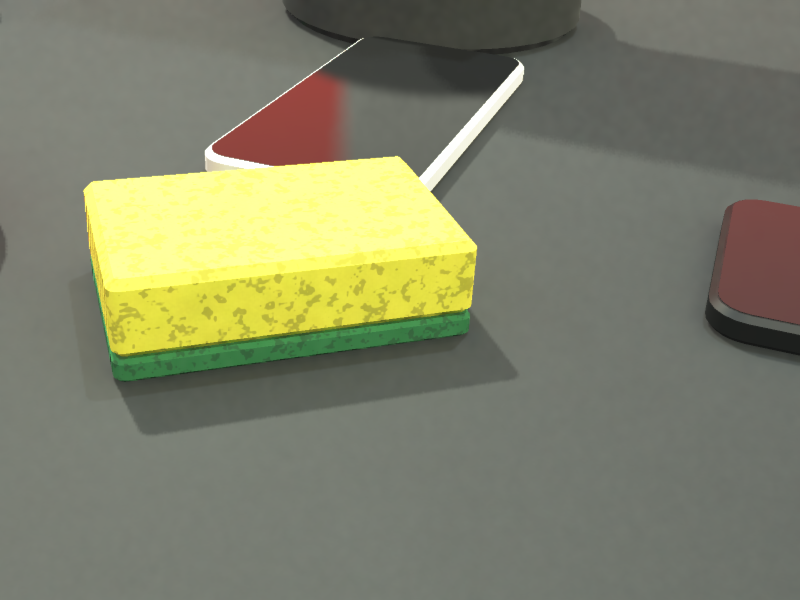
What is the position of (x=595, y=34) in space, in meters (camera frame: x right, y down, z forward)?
(0.091, -0.123, 0.500)

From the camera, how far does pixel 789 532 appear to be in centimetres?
20.8

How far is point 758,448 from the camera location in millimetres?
231

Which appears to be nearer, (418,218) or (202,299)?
(202,299)

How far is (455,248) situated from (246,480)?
0.245ft

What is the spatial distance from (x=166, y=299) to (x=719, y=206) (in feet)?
0.616

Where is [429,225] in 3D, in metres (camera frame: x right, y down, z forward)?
(0.007, -0.018, 0.258)

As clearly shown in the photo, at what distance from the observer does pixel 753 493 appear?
218mm

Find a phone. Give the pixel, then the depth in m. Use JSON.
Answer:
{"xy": [377, 110], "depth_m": 0.374}

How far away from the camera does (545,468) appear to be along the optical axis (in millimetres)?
221

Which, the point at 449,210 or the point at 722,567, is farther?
the point at 449,210

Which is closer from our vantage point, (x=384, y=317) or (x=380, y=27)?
(x=384, y=317)

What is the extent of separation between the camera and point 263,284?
0.237 meters

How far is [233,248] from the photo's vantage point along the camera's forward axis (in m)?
0.242

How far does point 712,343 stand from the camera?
267 mm

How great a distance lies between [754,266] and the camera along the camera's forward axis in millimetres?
287

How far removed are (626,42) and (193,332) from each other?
320 millimetres

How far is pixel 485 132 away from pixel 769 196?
0.326ft
